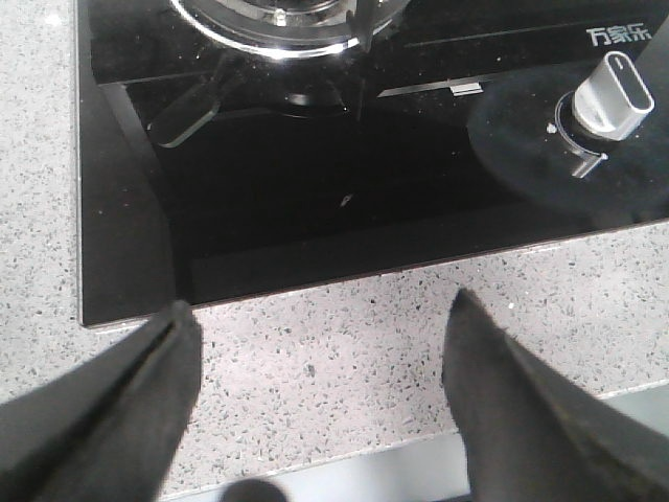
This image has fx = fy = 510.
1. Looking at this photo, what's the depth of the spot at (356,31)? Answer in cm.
That's 33 cm.
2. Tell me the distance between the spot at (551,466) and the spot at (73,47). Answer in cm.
~37 cm
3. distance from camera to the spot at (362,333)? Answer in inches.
Approximately 11 in.
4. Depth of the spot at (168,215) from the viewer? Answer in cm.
Roughly 29 cm from the viewpoint.
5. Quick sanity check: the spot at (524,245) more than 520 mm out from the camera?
No
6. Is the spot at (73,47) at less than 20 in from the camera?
Yes
